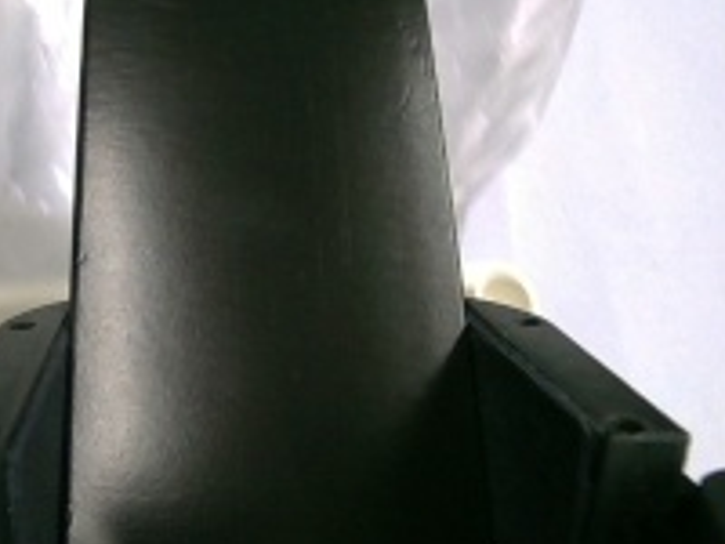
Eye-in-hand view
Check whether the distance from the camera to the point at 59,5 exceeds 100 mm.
Yep
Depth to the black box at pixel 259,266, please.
87 mm
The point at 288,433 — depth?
79 mm
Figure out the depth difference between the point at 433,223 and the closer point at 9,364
20 mm
